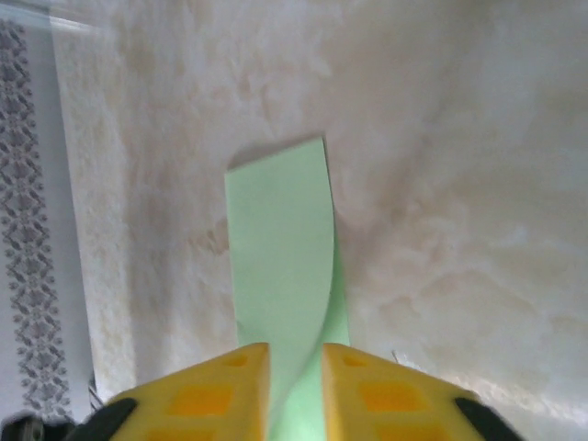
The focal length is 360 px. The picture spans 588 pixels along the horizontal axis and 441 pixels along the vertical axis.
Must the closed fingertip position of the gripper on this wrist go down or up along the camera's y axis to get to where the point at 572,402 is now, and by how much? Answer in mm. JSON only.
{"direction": "down", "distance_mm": 23}

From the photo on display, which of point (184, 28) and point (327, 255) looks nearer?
point (327, 255)

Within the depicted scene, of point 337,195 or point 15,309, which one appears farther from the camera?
point 15,309

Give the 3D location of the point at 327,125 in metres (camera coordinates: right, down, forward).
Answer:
(0.017, -0.051, 0.185)

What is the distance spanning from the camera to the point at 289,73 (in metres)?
0.202

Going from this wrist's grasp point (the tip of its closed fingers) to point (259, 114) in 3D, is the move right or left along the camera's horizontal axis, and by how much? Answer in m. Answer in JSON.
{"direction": "left", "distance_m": 0.022}

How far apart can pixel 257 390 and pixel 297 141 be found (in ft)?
0.513

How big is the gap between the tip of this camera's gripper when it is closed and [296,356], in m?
0.138

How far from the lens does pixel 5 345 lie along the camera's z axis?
634 mm

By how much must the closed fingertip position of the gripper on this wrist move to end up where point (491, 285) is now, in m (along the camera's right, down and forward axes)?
(0.073, -0.013, 0.040)

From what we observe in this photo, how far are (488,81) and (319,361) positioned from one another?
0.162m

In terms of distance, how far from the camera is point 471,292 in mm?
139

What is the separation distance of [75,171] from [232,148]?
19.54 inches

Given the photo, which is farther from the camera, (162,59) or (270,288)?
(162,59)

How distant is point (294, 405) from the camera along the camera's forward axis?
0.228m

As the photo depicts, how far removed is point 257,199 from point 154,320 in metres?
0.243

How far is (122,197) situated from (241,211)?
10.21 inches

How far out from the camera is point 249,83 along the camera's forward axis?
23.0cm

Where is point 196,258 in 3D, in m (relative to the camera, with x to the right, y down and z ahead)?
(-0.084, 0.029, 0.310)

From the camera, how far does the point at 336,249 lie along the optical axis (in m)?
0.189

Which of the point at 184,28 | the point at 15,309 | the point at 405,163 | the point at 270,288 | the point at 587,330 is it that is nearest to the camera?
the point at 587,330

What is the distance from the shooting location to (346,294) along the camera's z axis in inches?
7.36

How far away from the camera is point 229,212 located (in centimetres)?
26.3

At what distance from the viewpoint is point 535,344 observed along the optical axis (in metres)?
0.124

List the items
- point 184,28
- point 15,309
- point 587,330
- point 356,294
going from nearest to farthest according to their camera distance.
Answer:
point 587,330
point 356,294
point 184,28
point 15,309

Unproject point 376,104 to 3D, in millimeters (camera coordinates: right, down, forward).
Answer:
(37, -54, 162)

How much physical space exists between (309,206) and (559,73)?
0.122 meters
